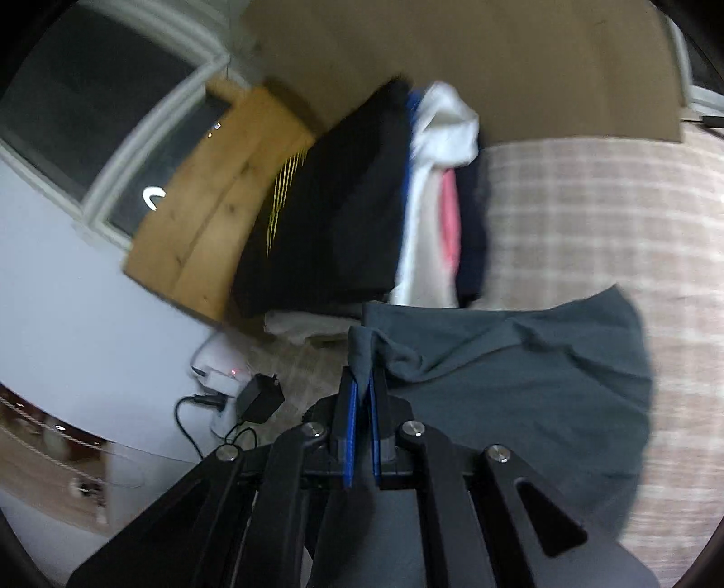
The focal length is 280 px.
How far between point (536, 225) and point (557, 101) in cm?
17.7

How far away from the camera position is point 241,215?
0.42 meters

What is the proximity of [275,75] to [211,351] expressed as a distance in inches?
19.89

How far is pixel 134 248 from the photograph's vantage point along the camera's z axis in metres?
0.32

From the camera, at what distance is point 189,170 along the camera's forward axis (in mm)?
363

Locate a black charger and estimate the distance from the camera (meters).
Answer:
[260, 398], 0.334 meters

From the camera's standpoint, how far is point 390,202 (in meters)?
0.19

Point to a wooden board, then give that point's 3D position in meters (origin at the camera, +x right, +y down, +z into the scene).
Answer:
(203, 203), at (-0.260, -0.161, 0.385)

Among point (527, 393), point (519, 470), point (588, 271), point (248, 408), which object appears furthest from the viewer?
point (248, 408)

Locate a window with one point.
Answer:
[91, 99]

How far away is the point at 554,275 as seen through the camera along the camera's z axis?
187mm

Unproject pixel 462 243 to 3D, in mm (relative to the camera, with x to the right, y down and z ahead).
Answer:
(88, -51, 229)

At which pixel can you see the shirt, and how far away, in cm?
(520, 375), 13.7 cm

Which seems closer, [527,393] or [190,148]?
[527,393]

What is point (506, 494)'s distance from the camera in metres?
0.04

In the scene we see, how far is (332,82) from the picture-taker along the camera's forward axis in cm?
33.9

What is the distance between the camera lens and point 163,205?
343 mm

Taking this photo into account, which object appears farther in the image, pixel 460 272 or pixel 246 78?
pixel 246 78

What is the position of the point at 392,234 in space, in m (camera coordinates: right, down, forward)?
(0.021, -0.046, 0.186)

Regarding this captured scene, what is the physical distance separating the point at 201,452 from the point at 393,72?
0.70 metres

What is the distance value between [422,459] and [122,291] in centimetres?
48.6

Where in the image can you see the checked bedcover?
(610, 203)
